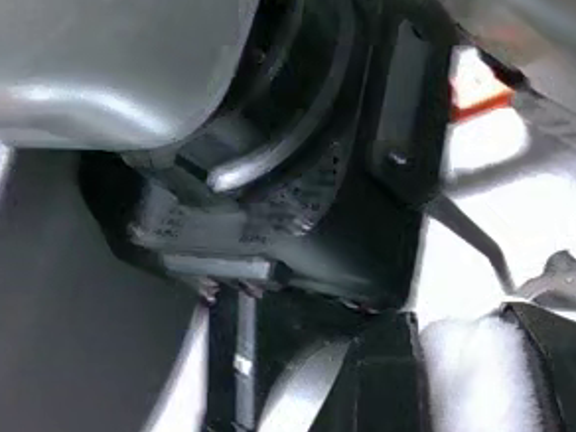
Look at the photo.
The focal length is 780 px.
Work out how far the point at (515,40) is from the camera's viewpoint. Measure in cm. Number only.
34.6
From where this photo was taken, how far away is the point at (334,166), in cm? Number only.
16.6
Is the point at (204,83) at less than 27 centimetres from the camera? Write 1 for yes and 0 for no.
1
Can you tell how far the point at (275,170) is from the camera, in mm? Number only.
165
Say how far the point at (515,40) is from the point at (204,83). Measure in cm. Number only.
24.7
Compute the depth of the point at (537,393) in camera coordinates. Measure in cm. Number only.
7.6
